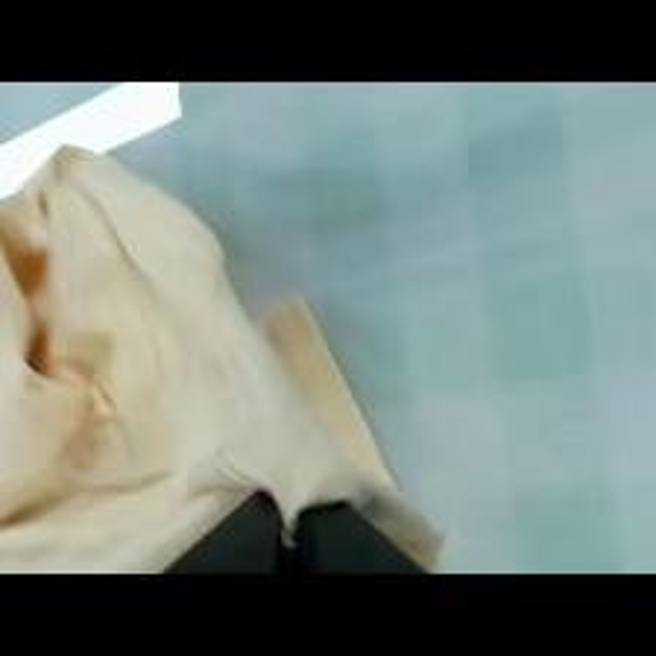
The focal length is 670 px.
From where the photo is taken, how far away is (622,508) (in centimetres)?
25.5

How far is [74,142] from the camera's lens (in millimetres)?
376

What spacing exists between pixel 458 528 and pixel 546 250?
11.9 centimetres

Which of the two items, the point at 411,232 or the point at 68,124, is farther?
the point at 68,124

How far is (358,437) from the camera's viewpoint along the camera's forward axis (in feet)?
0.98

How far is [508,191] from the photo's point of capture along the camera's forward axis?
265mm

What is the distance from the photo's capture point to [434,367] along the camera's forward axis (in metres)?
0.28

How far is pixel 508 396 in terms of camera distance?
0.27 metres

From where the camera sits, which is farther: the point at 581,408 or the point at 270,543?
the point at 581,408

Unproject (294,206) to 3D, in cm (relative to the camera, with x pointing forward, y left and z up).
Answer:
(31.2, -0.5, 7.4)

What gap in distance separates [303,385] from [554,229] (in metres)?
0.12

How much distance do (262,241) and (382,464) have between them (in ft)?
0.39

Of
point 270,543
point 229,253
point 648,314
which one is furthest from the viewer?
point 229,253

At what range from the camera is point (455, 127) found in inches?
10.74

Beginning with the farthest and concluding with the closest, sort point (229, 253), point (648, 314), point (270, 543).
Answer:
point (229, 253) → point (648, 314) → point (270, 543)

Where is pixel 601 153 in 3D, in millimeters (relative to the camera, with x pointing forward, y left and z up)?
(248, -117, 78)

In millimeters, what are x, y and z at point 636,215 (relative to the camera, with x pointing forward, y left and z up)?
(245, -128, 54)

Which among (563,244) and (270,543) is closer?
(270,543)

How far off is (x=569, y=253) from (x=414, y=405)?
87 mm

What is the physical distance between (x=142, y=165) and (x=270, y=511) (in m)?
0.25

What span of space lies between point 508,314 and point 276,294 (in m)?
0.11

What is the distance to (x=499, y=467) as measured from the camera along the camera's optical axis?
27.5 cm

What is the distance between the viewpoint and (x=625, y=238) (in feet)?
0.81
